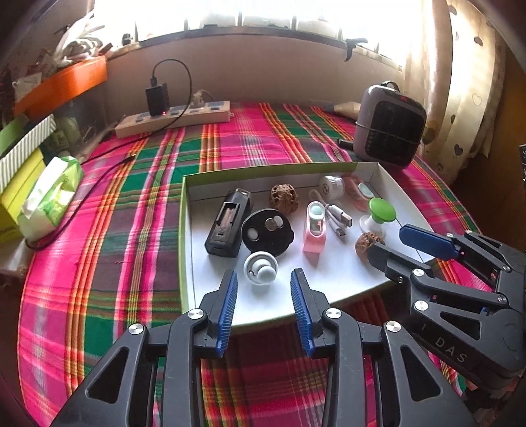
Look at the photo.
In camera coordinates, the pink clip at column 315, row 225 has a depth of 0.176 meters.
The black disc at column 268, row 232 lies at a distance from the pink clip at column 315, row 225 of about 0.043 meters.
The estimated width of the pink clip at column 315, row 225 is 0.019 meters.
